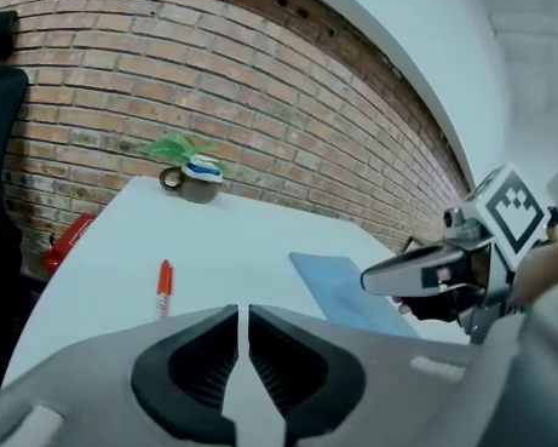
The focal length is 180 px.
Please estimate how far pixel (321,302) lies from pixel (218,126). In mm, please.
Around 524 mm
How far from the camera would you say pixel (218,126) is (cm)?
Around 48.6 cm
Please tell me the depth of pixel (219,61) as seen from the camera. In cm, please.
Around 39.3 cm
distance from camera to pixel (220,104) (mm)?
Around 458 mm
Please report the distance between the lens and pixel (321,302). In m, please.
Around 0.240 m
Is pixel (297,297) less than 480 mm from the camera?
Yep
